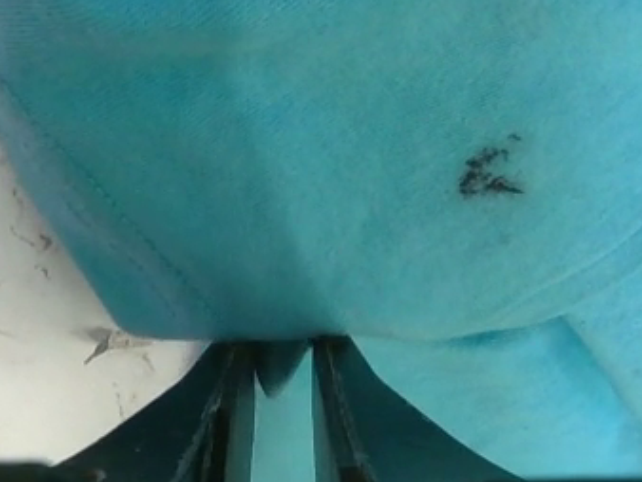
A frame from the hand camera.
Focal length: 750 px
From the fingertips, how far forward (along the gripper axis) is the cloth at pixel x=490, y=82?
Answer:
0.6 cm
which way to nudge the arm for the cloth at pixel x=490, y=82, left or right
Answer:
right
